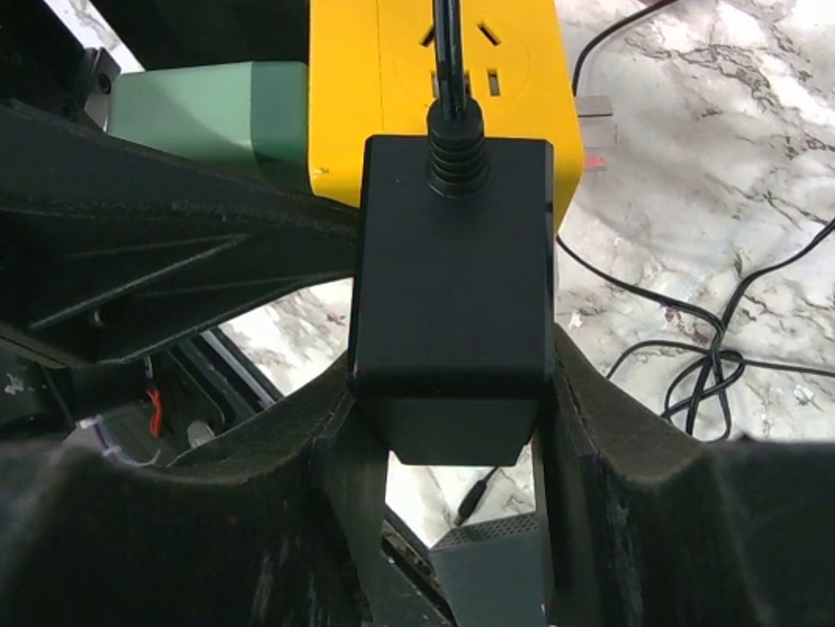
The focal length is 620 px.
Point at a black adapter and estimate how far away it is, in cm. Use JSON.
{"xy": [451, 336], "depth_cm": 8.9}
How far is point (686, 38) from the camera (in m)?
0.251
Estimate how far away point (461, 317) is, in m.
0.090
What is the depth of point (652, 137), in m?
0.264
